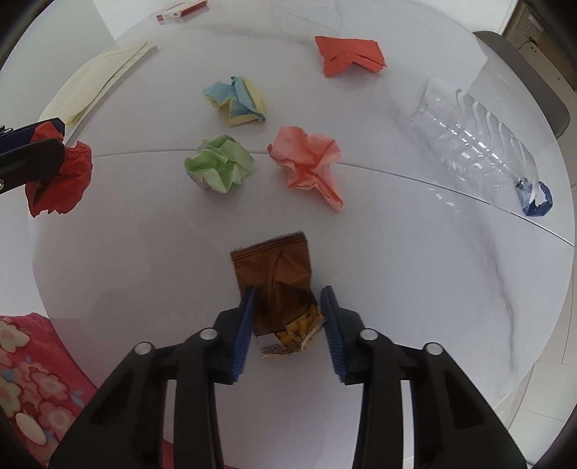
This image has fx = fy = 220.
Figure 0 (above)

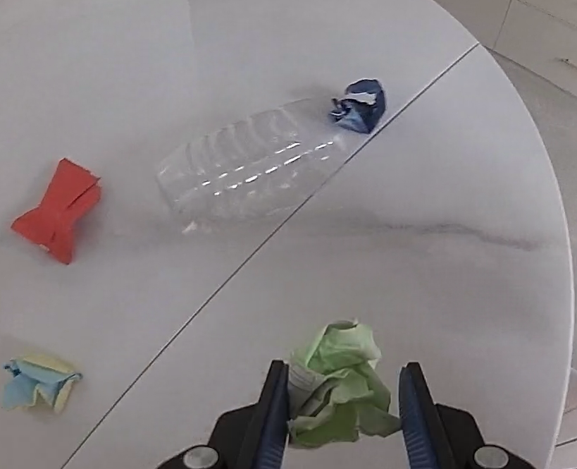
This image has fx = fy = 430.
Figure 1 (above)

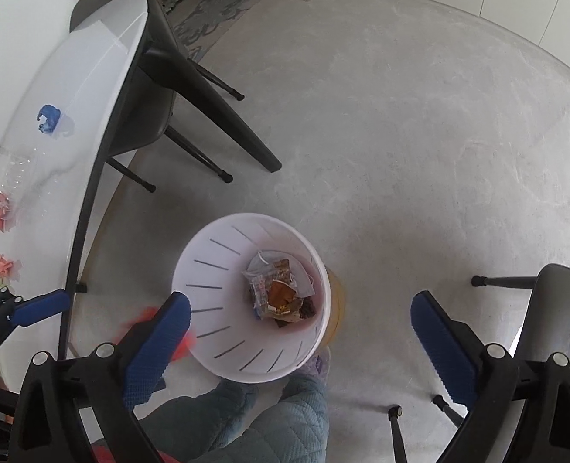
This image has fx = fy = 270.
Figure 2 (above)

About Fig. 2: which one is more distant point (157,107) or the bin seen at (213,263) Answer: Point (157,107).
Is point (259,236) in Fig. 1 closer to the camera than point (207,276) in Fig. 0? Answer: No.
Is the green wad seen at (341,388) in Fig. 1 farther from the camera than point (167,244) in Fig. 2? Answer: No.
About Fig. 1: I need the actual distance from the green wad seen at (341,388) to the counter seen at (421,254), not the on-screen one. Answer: Around 19.4 centimetres.
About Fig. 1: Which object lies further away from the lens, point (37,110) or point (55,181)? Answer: Point (37,110).
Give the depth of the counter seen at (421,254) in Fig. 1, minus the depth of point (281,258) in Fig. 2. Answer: -26.1 centimetres.
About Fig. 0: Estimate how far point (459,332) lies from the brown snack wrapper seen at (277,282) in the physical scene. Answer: Around 13.9 centimetres.
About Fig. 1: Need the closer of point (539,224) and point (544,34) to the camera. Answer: Point (539,224).
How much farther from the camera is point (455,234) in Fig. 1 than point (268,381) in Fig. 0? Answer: 17.7 centimetres.
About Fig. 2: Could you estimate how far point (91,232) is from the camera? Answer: Around 120.1 centimetres.
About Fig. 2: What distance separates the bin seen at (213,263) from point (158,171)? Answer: Around 91.6 centimetres.
